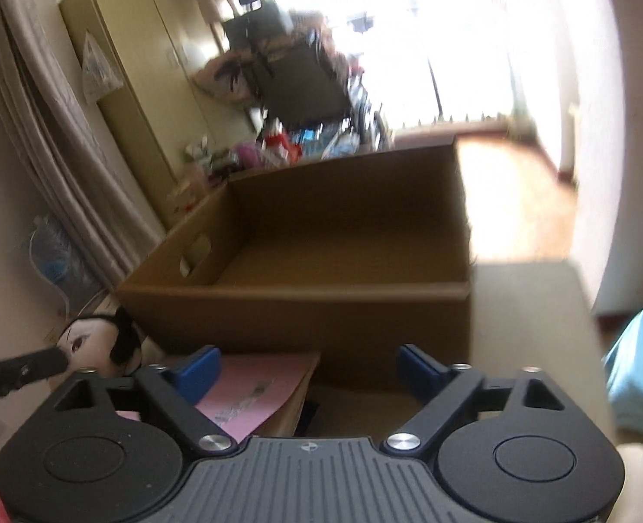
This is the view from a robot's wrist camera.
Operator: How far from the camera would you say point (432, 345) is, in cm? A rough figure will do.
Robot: Roughly 21 centimetres.
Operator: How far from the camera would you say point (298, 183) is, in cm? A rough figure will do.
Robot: Roughly 48 centimetres.
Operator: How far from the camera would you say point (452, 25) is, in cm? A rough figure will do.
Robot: Roughly 152 centimetres.
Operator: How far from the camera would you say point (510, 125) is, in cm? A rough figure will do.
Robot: Roughly 168 centimetres.
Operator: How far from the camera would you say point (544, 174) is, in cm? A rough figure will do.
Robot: Roughly 141 centimetres.
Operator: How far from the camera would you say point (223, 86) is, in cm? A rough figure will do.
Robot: Roughly 128 centimetres.
